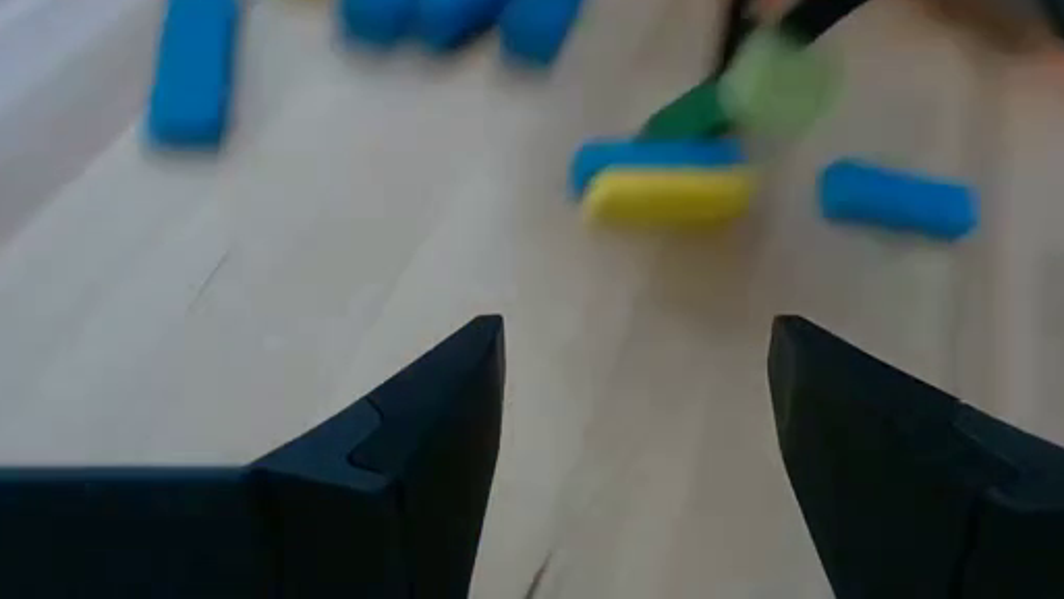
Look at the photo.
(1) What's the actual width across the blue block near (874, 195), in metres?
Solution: 0.029 metres
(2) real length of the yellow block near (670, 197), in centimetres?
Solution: 7.7 centimetres
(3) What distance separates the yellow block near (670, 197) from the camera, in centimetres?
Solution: 29.9 centimetres
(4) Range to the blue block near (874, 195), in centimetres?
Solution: 33.0 centimetres
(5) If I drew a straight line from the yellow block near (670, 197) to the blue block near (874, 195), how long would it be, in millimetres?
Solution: 110 millimetres
